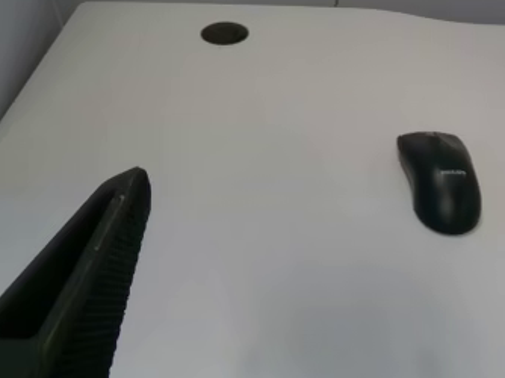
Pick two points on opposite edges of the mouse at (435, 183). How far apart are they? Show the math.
Real size: about 5.2 cm
Edges: (411, 190), (474, 172)
Size in the image = sqrt((474 - 411)^2 + (190 - 172)^2) = 66 px
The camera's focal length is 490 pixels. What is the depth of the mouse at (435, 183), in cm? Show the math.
Distance from the camera = focal length * real size / size in the image = 490 * 5.2 / 66 = 38.6 cm
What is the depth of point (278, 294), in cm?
34.8
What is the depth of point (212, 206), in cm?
40.4
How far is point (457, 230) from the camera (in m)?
0.390
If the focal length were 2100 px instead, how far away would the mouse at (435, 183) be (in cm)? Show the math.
Distance from the camera = focal length * real size / size in the image = 2100 * 5.2 / 66 = 165.5 cm
